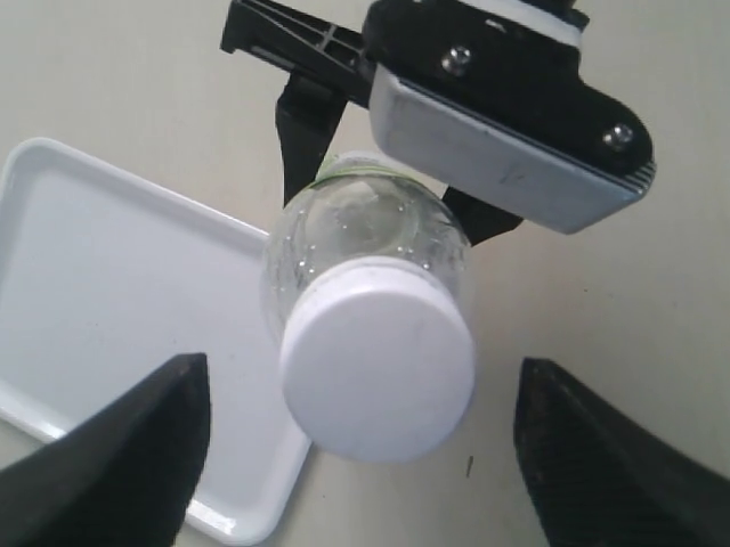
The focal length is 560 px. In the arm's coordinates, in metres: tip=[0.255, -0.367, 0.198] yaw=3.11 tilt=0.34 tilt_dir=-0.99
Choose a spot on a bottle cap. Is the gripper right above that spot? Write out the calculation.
Bottle cap: pixel (379, 359)
Going straight down, the gripper lands at: (370, 397)
Offset right in the picture ≈ 0.004 m
Offset up in the picture ≈ 0.011 m
Picture right, in the arm's axes = (cos(yaw), sin(yaw)) = (cos(3.11), sin(3.11)) = (-1.000, 0.032)
Picture up, in the arm's axes = (-sin(yaw), cos(yaw)) = (-0.032, -1.000)
Move = offset right × picture right + offset up × picture up = 0.004 × (-1.000, 0.032) + 0.011 × (-0.032, -1.000) = (-0.004, -0.011) m
Goal = tip + move = (0.255, -0.367) + (-0.004, -0.011) = (0.251, -0.378) m
Distance to move = √((-0.004)² + (-0.011)²) = 0.012 m
Lined up (within 0.02 m)? 0.012 < 0.02, so yes
